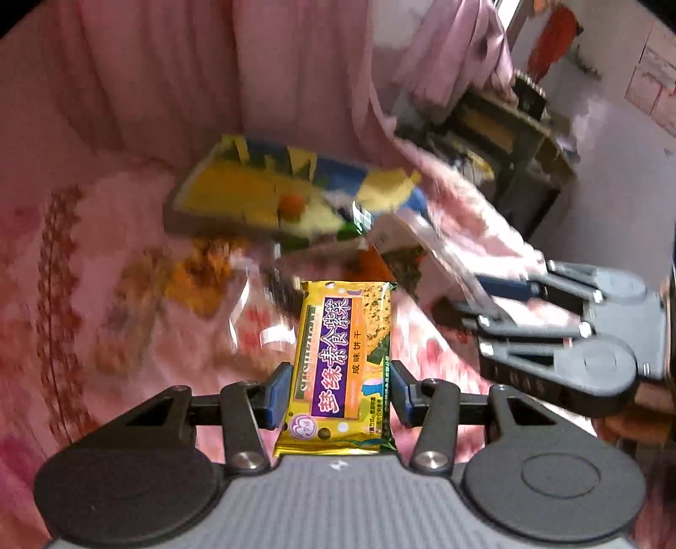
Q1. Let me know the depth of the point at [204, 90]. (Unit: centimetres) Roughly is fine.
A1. 41

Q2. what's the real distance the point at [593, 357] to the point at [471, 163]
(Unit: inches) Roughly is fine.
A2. 27

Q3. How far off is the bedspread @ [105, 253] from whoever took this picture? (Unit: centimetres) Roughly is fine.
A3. 25

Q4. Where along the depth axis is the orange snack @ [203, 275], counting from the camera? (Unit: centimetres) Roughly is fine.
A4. 28

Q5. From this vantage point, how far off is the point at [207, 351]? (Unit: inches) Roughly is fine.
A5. 9

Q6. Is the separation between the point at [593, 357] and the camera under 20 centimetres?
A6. yes

